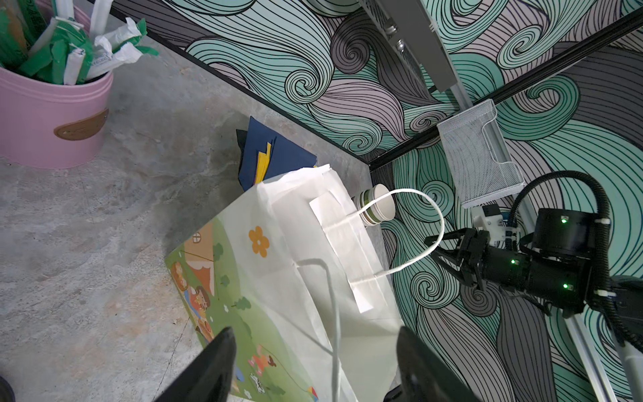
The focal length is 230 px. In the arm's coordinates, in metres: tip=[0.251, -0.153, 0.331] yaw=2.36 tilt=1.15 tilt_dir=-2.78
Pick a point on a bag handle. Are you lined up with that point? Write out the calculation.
Bag handle: at (353, 215)
Going straight down, the gripper lands at: (148, 342)
Offset right in the picture ≈ 0.126 m
Offset up in the picture ≈ 0.122 m
Picture right, in the arm's axes = (cos(yaw), sin(yaw)) = (cos(2.36), sin(2.36)) = (-0.710, 0.704)
Picture up, in the arm's axes = (-sin(yaw), cos(yaw)) = (-0.704, -0.710)
Move = offset right × picture right + offset up × picture up = 0.126 × (-0.710, 0.704) + 0.122 × (-0.704, -0.710) = (-0.175, 0.002) m
Goal = tip + move = (0.251, -0.153) + (-0.175, 0.002) = (0.076, -0.151) m
Distance to move = √((-0.175)² + 0.002²) = 0.175 m
Lined up (within 0.02 m)? 0.175 ≥ 0.02, so no
